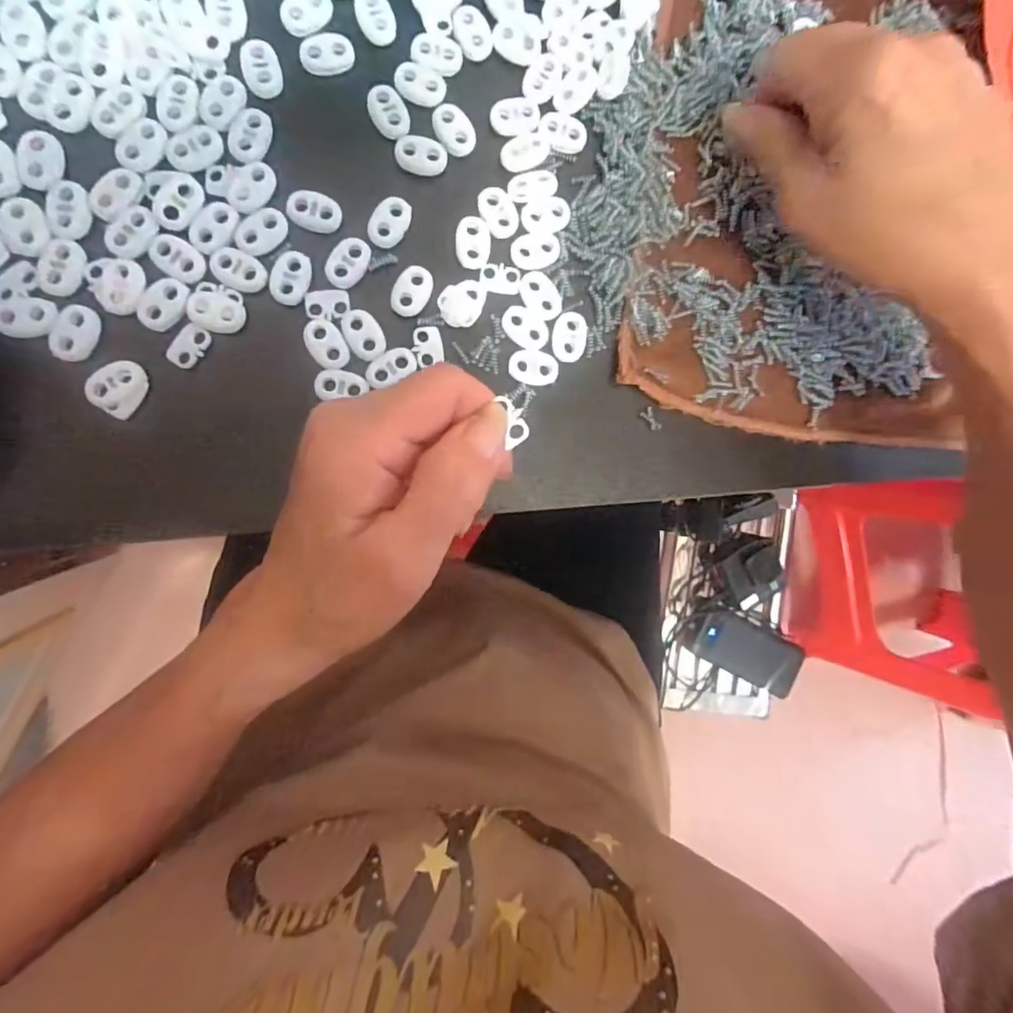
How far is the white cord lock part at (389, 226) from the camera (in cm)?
23.2
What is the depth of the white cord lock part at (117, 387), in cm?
21.4
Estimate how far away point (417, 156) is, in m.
0.23
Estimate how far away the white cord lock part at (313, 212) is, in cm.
22.7
